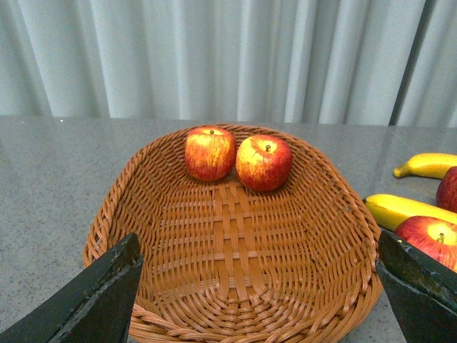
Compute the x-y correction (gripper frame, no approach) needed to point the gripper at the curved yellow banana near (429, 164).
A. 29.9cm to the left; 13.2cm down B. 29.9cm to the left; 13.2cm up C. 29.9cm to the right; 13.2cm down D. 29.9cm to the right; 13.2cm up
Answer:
C
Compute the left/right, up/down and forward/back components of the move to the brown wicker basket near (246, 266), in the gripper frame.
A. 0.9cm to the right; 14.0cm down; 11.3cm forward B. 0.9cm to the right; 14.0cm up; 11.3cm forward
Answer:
A
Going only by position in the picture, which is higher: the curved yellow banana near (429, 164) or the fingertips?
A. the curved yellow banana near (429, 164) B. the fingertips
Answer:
A
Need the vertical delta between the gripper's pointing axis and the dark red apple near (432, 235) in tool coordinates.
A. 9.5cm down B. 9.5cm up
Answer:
A
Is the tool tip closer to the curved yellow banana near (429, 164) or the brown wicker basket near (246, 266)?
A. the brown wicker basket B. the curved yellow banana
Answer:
A
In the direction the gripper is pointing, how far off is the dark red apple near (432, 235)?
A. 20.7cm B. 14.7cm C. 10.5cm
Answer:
C
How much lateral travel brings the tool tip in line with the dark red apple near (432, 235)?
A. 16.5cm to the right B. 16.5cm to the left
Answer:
A
